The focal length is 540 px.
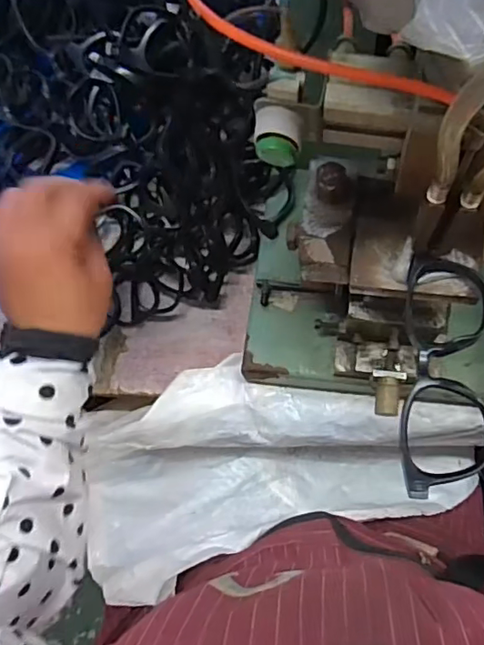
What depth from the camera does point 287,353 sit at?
1.476 feet

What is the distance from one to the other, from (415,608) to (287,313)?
0.833 ft

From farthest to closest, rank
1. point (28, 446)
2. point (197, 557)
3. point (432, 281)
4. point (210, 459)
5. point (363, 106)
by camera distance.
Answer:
point (210, 459) → point (197, 557) → point (28, 446) → point (432, 281) → point (363, 106)

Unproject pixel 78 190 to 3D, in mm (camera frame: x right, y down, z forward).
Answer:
(-100, -83, 372)

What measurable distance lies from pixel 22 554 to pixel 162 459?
0.243 metres

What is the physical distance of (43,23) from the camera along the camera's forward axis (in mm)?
527

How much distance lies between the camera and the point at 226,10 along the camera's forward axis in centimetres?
46.7

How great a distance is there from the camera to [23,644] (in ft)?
1.103

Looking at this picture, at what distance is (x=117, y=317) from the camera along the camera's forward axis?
0.512 metres

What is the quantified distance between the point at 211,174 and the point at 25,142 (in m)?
0.171

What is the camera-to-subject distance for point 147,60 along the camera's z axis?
17.75 inches

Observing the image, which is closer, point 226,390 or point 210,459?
point 226,390

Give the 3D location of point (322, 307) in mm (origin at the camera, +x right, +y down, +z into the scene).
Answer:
(70, -12, 456)

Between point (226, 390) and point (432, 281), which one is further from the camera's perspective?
point (226, 390)

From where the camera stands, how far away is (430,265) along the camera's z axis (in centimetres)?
30.2

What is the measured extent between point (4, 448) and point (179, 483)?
244 millimetres

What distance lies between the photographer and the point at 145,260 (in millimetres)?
496

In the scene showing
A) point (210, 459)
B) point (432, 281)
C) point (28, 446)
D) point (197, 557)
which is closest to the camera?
point (432, 281)

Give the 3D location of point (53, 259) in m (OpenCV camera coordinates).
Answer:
(-0.111, -0.037, 0.356)

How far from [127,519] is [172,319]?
0.202 meters

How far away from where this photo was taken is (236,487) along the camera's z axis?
1.828 ft

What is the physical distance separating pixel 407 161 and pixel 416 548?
1.225ft
